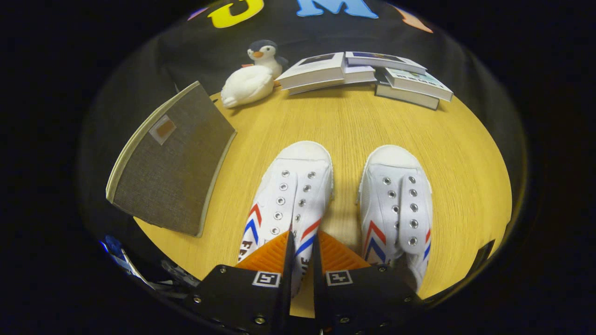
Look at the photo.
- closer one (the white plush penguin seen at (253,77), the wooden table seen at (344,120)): The wooden table
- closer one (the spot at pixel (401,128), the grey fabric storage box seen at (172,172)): The grey fabric storage box seen at (172,172)
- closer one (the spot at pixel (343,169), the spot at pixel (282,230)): The spot at pixel (282,230)
